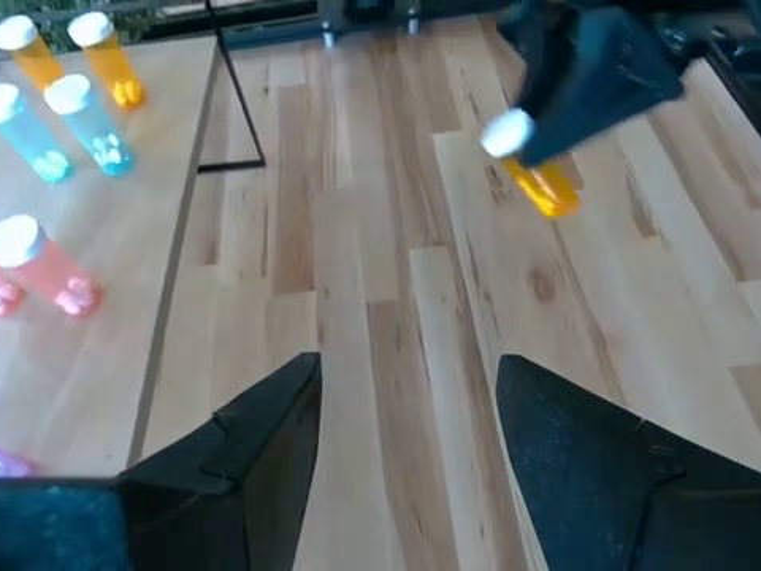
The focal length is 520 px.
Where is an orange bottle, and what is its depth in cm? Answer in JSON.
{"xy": [92, 30], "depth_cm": 34.0}
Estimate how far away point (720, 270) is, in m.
0.43
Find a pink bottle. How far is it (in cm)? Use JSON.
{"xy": [18, 246], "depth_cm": 24.4}
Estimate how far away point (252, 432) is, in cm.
6.9
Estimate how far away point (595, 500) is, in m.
0.07
